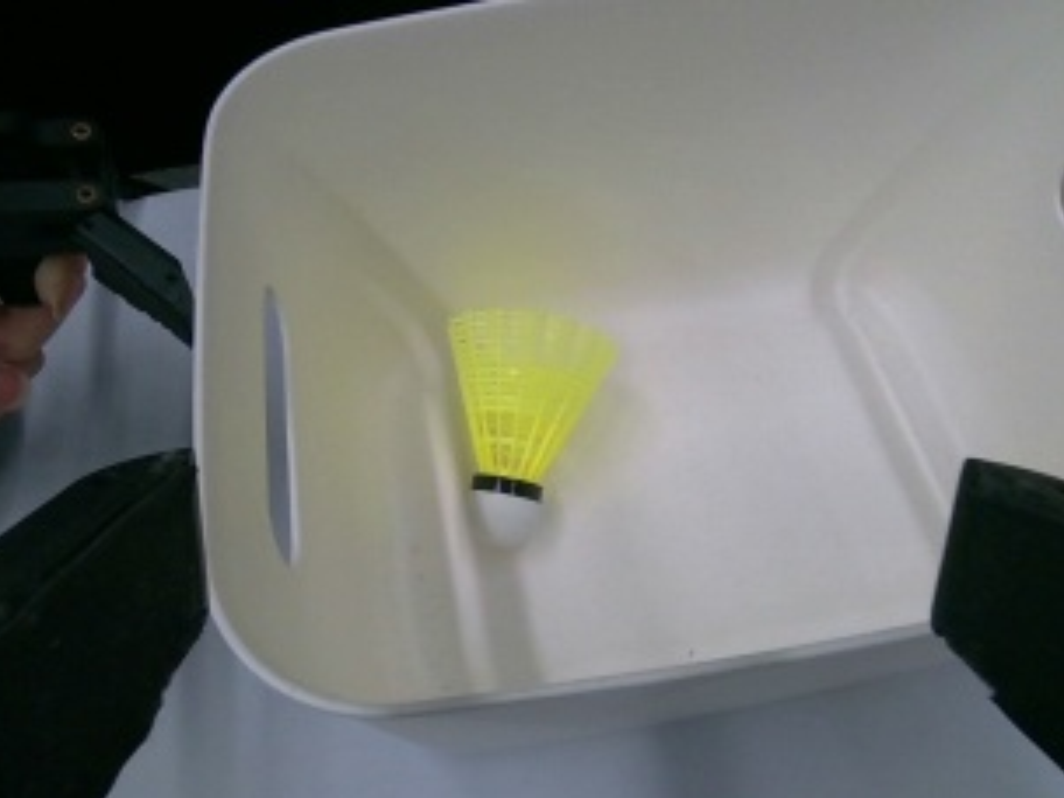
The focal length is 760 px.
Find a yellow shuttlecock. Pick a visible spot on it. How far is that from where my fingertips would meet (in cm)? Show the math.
Where the fingertips would meet: pixel (552, 464), depth ≈ 11.2 cm
Yellow shuttlecock: pixel (523, 411), depth ≈ 27.2 cm
Ahead = object depth - fingertip depth = 27.2 - 11.2 = 16.0 cm
Right of the fingertips ≈ 0.2 cm
Down from the fingertips ≈ -0.9 cm
Straight-line distance = √(ahead² + right² + down²) = √(16.0² + 0.2² + (-0.9)²) = 16.0 cm
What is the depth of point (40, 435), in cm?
32.0
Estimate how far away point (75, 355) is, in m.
0.34
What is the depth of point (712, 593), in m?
0.28
